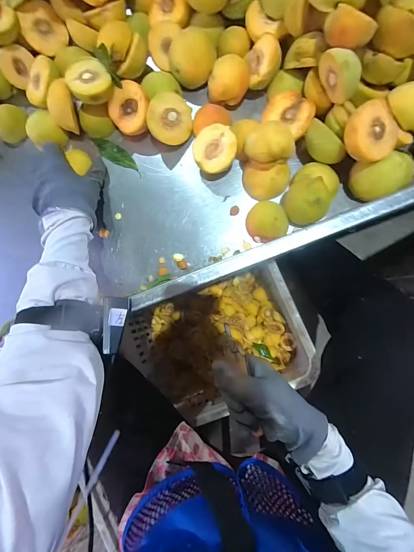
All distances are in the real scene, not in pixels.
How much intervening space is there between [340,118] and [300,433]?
388 mm

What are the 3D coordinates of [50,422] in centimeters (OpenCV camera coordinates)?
(-12.6, 11.8, 20.9)

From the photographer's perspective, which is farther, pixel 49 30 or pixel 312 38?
pixel 49 30

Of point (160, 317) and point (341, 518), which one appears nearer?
point (341, 518)

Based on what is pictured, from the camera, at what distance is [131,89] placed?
1.214 feet

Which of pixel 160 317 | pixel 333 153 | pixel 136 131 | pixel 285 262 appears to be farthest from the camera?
pixel 285 262

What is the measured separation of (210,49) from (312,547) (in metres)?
0.657

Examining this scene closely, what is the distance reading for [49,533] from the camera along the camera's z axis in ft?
0.579

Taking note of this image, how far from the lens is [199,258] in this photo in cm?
39.3

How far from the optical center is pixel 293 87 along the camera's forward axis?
1.233ft

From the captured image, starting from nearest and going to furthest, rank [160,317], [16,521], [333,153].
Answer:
[16,521], [333,153], [160,317]

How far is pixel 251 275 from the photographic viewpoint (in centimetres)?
63.2

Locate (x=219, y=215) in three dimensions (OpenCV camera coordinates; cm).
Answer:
(1.9, -9.2, 39.5)

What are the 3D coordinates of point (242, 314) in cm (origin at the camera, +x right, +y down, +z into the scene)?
(8.0, 8.7, 58.2)

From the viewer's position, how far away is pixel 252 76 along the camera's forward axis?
0.371 metres

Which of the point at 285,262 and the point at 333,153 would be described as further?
the point at 285,262

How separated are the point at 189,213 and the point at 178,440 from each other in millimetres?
354

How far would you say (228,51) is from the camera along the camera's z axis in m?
0.392

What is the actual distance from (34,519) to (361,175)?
0.460 m

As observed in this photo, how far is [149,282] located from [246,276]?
303 millimetres

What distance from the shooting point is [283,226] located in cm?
36.3

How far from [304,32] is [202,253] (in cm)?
32.4

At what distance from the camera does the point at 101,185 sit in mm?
406
